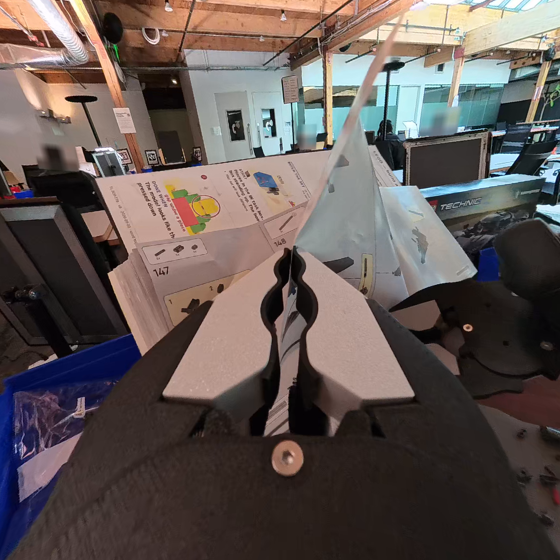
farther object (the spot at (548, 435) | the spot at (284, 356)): spot at (548, 435)
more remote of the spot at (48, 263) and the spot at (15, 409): spot at (48, 263)
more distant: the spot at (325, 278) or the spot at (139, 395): spot at (325, 278)
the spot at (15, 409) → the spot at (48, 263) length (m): 0.241
